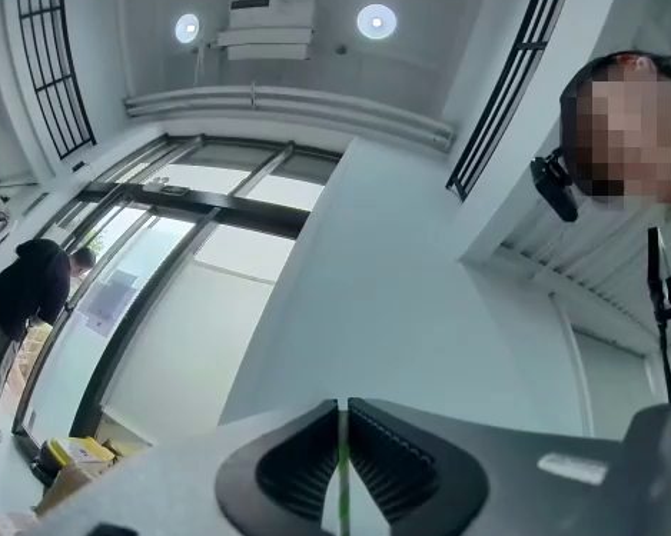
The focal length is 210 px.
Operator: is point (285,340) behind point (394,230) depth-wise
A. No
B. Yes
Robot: A
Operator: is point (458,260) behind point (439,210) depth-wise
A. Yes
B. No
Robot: B
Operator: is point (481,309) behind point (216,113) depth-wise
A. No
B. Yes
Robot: A
